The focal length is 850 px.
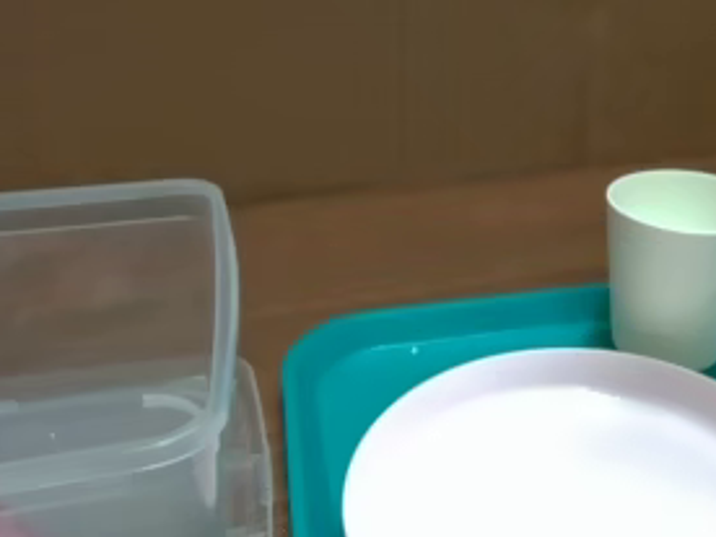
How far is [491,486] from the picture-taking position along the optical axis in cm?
34.1

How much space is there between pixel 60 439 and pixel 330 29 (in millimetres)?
322

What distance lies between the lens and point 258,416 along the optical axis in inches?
15.38

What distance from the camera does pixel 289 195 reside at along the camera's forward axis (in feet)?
2.08

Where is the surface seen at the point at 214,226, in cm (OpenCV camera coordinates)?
(-5.4, -1.6, 34.4)

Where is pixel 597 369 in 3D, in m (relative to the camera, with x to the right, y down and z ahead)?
(0.113, 0.048, 0.384)

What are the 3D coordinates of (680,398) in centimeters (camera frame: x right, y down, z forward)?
(14.7, 5.9, 36.4)

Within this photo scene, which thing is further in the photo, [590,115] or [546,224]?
[590,115]

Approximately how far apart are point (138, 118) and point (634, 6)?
359 mm

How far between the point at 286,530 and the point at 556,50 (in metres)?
0.42

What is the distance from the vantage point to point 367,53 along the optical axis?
59.4cm

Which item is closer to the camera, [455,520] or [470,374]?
[455,520]

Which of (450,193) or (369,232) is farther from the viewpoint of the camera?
(450,193)

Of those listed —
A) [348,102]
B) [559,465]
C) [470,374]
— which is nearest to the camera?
[559,465]

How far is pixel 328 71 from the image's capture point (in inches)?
23.44

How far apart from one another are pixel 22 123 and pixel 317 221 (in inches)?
7.69

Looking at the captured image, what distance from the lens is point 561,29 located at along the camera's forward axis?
0.61 metres

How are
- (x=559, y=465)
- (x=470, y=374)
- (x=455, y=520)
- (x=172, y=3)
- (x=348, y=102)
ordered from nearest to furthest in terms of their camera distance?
(x=455, y=520) < (x=559, y=465) < (x=470, y=374) < (x=172, y=3) < (x=348, y=102)

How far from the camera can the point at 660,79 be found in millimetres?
639

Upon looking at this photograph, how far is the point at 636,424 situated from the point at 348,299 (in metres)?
0.19

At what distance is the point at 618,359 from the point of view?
1.251ft

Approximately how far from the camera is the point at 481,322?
44.7cm

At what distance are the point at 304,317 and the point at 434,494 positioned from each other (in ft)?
0.56
